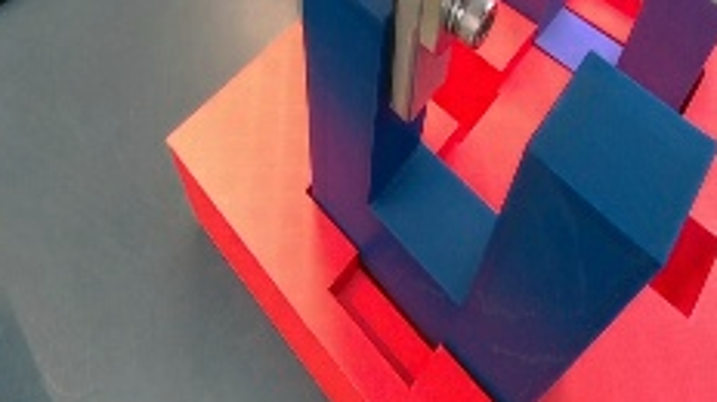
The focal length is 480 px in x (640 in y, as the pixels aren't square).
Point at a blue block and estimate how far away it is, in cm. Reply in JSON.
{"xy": [601, 196], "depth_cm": 10.3}
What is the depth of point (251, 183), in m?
0.211
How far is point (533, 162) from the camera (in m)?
0.111
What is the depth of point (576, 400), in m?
0.164
